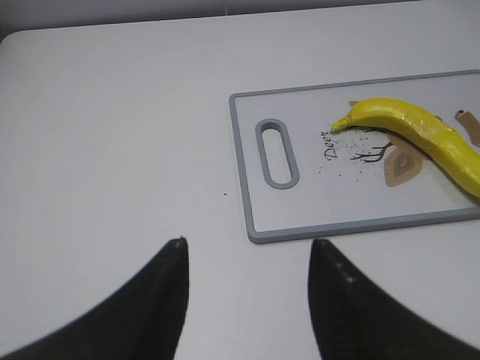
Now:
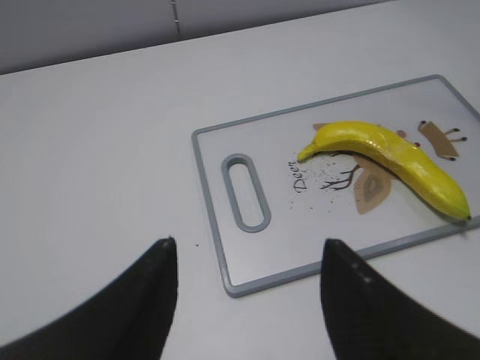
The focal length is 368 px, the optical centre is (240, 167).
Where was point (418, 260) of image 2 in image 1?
[442, 236]
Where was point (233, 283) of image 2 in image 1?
[257, 230]
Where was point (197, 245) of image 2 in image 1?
[225, 194]
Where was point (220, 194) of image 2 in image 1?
[252, 152]
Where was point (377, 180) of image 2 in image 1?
[409, 158]
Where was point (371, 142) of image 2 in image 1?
[407, 120]
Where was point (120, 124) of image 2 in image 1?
[162, 80]
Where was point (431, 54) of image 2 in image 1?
[475, 52]
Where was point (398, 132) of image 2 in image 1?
[435, 116]
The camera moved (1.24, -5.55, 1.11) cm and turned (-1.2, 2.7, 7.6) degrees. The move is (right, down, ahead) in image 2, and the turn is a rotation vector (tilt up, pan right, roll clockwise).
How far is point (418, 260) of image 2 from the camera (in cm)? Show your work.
Same point in image 1: (442, 236)
Lens distortion: small
Without the rotation = (442, 236) rotated by (1.2, -2.7, -7.6) degrees = (426, 201)
Parallax in y = 201 - 260 = -59 px
Pixels from centre = 201 - 167 = 34 px
Depth = (focal length * move down - pixels from centre * move ahead) / parallax = (368 * (-5.55) - 34 * 1.11) / (-59) = (-2042.4 - 37.74) / (-59) = -2080.14 / (-59) = 35.3 cm
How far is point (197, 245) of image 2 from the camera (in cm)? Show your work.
Same point in image 1: (225, 194)
Lens distortion: small
Without the rotation = (225, 194) rotated by (1.2, -2.7, -7.6) degrees = (211, 189)
Parallax in y = 189 - 245 = -56 px
Pixels from centre = 189 - 167 = 22 px
Depth = (focal length * move down - pixels from centre * move ahead) / parallax = (368 * (-5.55) - 22 * 1.11) / (-56) = (-2042.4 - 24.42) / (-56) = -2066.82 / (-56) = 36.9 cm
